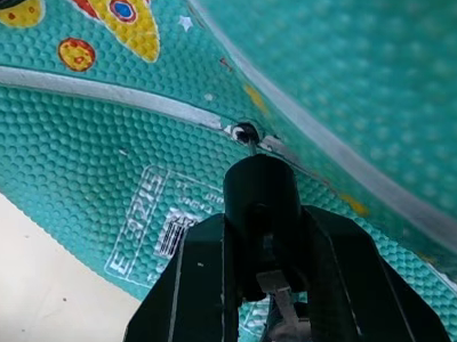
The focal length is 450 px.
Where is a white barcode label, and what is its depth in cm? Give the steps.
Location: (166, 242)
Edges: (163, 256), (185, 213)
Apparent size = √((185 - 163)² + (256 - 213)²) = 48 px
True size ≈ 1.4 cm
Depth = focal length × true size / apparent size = 450 × 1.4 / 48 = 13.1 cm
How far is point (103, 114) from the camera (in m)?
0.112
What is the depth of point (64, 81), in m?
0.106
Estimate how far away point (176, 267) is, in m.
0.077
